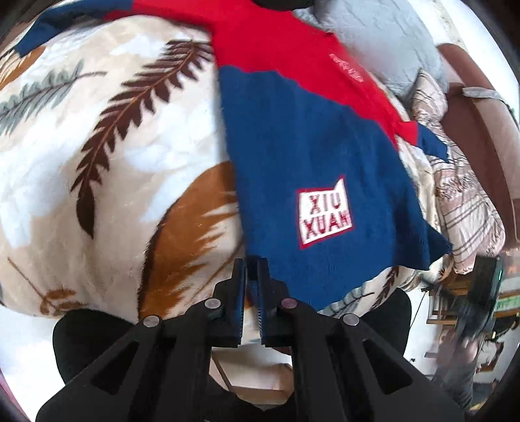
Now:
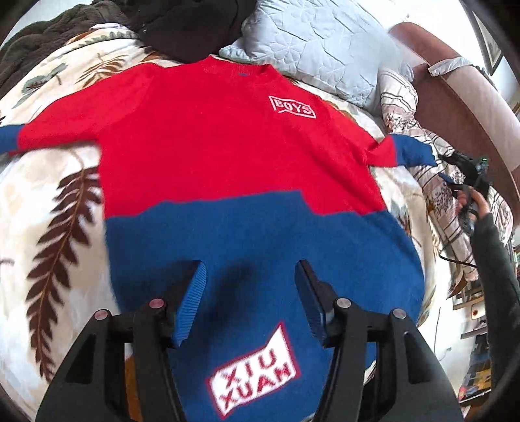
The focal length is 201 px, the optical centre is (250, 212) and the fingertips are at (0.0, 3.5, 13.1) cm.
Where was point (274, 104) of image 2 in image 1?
[334, 59]
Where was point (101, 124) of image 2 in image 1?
[215, 17]
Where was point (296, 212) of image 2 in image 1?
[349, 119]
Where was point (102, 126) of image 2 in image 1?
[216, 18]
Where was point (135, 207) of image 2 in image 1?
[247, 67]
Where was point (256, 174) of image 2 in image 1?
[324, 87]
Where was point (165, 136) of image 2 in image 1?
[266, 42]
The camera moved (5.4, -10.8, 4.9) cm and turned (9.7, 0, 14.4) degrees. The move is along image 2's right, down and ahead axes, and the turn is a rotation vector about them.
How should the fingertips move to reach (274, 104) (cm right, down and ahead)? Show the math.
In image 1: (334, 59)
Lens distortion: too large to triangulate
Depth by eye ≈ 28.1 cm
Right of the camera ≈ 3.8 cm
Down from the camera ≈ -17.0 cm
Offset = (right, down, depth) − fingertips = (3.8, -17.0, 28.1) − (0.0, 3.5, 13.1) = (3.8, -20.5, 15.0) cm
Between the fingers? no
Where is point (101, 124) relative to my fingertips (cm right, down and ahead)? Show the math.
In image 1: (215, 17)
Lens distortion: too large to triangulate
Depth by eye ≈ 15.2 cm
Right of the camera ≈ -15.6 cm
Down from the camera ≈ -9.2 cm
Offset = (right, down, depth) − fingertips = (-15.6, -9.2, 15.2) − (0.0, 3.5, 13.1) = (-15.6, -12.7, 2.1) cm
Between the fingers? no
